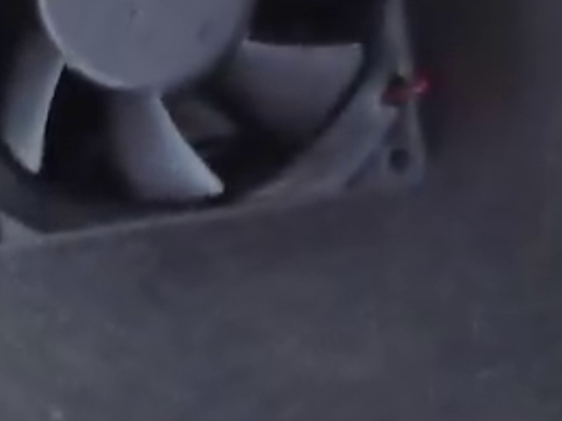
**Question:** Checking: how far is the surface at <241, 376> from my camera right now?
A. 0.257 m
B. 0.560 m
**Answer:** A

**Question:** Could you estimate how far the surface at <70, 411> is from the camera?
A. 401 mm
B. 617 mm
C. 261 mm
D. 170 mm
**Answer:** C

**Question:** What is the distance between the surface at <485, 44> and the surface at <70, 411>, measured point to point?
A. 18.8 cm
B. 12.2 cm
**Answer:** B

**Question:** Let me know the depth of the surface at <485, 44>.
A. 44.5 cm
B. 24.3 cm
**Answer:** B

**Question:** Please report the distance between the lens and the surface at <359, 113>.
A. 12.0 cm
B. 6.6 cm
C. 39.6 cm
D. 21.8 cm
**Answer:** D

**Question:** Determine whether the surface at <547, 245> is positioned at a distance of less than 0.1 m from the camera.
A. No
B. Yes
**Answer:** A

